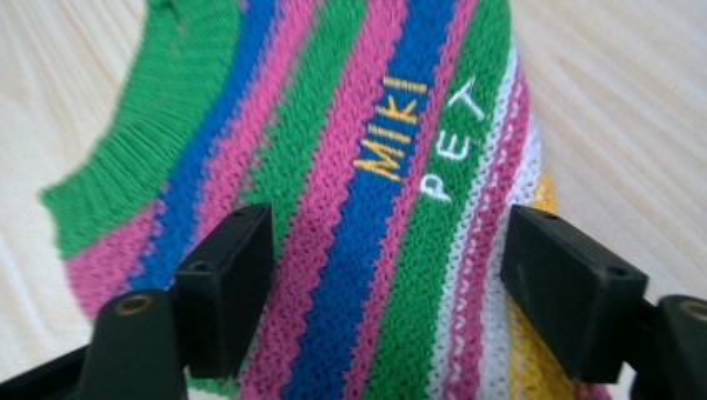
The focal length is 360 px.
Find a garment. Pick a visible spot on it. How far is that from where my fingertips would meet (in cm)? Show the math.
Where the fingertips would meet: pixel (381, 221), depth ≈ 11.2 cm
Garment: pixel (332, 109), depth ≈ 11.0 cm
Forward = object depth - fingertip depth = 11.0 - 11.2 = -0.2 cm
Right of the fingertips ≈ -1.5 cm
Down from the fingertips ≈ -3.4 cm
Distance = √(forward² + right² + down²) = √((-0.2)² + (-1.5)² + (-3.4)²) = 3.7 cm
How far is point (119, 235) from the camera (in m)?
0.109
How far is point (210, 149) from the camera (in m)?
0.109
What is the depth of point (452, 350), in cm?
8.0
